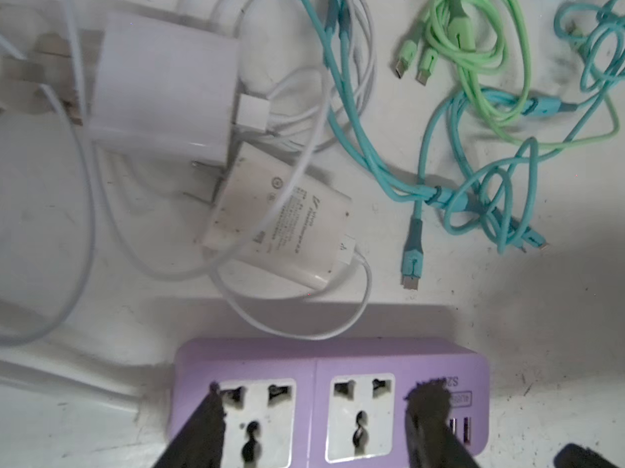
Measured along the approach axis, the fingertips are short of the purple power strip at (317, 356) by 1.8in.
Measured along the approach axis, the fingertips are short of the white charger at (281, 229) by 2.8in.
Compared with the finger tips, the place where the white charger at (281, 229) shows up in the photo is higher.
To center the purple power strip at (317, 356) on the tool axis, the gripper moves 0.1in to the right and 1.2in down.
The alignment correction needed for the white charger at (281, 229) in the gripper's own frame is 0.5in to the left and 0.6in up.
